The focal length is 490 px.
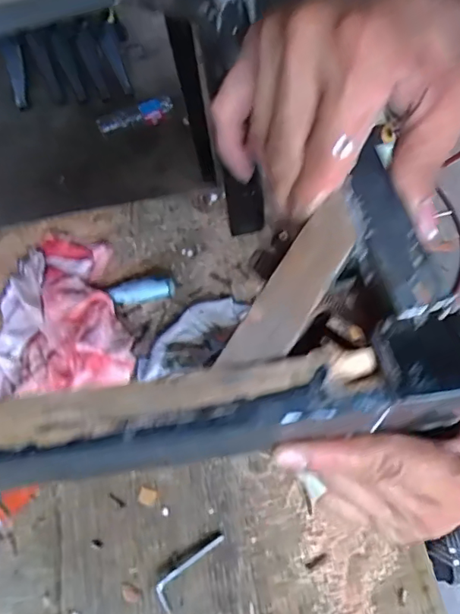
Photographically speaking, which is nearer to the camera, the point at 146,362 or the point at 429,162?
the point at 429,162

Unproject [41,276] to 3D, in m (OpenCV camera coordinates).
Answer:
(-0.246, -0.044, 0.682)

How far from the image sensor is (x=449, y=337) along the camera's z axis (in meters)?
0.178

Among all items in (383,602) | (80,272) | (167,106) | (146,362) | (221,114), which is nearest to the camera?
(221,114)

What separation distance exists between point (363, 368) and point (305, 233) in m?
0.061

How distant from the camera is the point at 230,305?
65.4cm

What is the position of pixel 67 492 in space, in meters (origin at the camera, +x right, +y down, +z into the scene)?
(-0.174, 0.198, 0.592)

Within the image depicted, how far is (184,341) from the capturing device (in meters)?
0.638

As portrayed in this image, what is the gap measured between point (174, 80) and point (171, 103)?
193mm

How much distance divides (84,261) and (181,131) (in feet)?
3.030

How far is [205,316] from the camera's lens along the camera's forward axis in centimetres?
64.9

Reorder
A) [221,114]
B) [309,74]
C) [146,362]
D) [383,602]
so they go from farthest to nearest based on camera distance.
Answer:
[146,362] → [383,602] → [221,114] → [309,74]

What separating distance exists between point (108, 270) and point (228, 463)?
0.308m

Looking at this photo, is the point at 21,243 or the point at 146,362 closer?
the point at 146,362

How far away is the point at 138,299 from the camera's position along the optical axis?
26.36 inches

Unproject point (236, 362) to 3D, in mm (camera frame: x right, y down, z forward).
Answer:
(3, 20, 188)

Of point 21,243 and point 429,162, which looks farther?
point 21,243

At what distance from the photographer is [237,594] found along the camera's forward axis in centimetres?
53.2

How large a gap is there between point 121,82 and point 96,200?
47.8cm

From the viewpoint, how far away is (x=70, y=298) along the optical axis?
2.153ft

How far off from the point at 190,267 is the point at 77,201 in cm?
81.5

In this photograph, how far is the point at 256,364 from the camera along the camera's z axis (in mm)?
187

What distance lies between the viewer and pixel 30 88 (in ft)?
5.190
